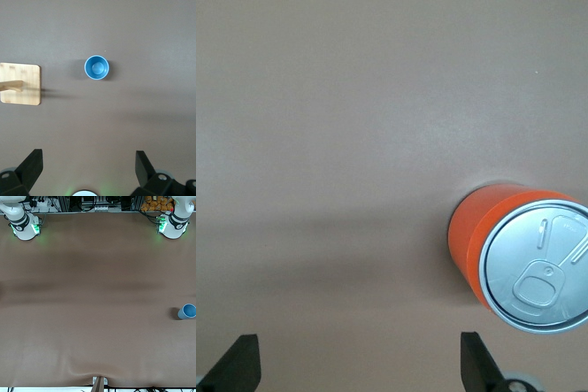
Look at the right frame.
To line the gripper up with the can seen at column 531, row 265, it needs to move 18.9 centimeters to the right.
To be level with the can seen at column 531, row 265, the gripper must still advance 23.7 centimeters.
